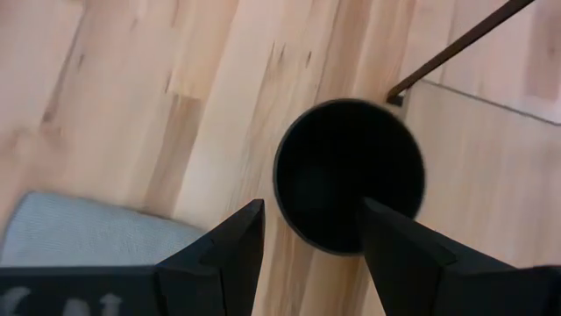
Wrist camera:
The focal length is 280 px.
how far from the black frame rail at pixel [474, 35] are the gripper tips right now
A rough figure will do. Spell it out. fifteen centimetres
